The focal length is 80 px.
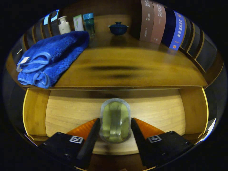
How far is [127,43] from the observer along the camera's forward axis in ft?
0.588

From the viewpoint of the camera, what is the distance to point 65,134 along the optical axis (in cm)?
6.0

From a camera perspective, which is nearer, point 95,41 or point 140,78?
point 140,78

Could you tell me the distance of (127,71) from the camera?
11.2 cm

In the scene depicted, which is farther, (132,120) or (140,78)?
(132,120)

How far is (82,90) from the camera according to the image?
0.102 metres

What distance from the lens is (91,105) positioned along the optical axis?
8.01 inches

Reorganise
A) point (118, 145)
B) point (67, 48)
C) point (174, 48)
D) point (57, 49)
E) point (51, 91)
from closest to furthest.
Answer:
point (57, 49) < point (67, 48) < point (118, 145) < point (174, 48) < point (51, 91)

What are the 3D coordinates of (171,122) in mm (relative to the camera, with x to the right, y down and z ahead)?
(167, 121, 156)

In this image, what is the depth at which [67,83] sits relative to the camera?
0.337 ft

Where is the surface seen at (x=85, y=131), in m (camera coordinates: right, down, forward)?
(-0.041, 0.073, 0.085)

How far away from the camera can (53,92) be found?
0.231 meters

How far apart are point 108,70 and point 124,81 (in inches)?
1.24

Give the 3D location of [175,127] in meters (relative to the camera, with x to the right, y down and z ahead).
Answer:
(0.184, 0.143, 0.142)

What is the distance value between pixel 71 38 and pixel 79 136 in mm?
187

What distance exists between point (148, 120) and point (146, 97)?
75 mm

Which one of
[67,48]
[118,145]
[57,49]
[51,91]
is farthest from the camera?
[51,91]

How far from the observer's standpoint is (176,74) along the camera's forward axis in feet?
0.356

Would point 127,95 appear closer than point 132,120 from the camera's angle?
No

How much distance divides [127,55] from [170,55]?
0.403 ft

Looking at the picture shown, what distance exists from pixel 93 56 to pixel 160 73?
12.8cm

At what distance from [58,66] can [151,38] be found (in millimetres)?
261

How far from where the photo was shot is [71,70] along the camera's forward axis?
4.75 inches
